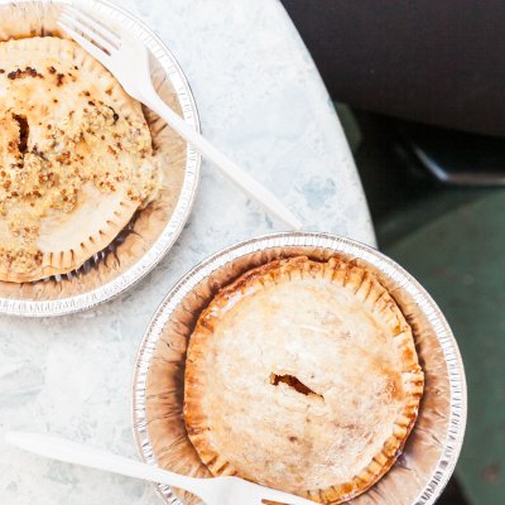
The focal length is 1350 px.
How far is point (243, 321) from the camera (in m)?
0.659
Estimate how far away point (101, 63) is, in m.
0.690
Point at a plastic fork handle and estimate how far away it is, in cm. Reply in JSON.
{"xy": [100, 460], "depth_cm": 64.7}
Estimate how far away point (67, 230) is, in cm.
69.1
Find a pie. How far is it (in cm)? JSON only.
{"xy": [32, 160], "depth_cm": 66.3}
